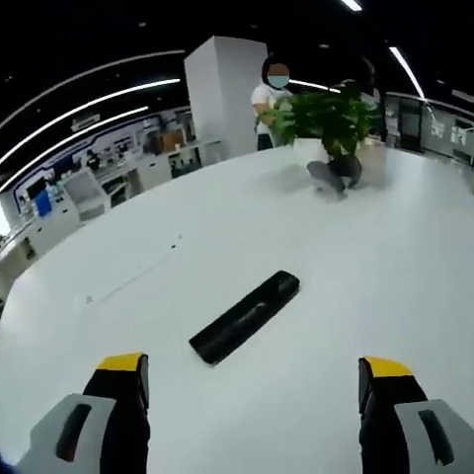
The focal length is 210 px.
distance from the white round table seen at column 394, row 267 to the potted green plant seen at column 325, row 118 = 43 cm.
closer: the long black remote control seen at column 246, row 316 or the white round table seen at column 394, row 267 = The long black remote control.
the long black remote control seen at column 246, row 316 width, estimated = 4 cm.
